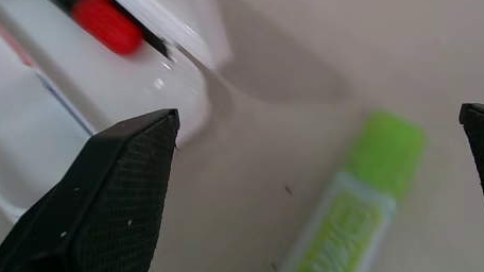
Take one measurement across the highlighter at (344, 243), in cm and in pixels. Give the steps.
Physical span ≈ 2.7 cm
Endpoints: (309, 223), (373, 259)
Span in pixels = √((373 - 309)² + (259 - 223)²) = 73 px
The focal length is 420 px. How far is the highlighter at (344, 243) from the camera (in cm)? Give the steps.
Depth = focal length · physical span / span in pixels = 420 · 2.7 / 73 = 15.5 cm
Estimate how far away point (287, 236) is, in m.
0.157
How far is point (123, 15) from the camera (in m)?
0.210
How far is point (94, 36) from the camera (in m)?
0.206
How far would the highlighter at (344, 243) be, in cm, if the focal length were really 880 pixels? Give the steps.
Depth = focal length · physical span / span in pixels = 880 · 2.7 / 73 = 32.5 cm
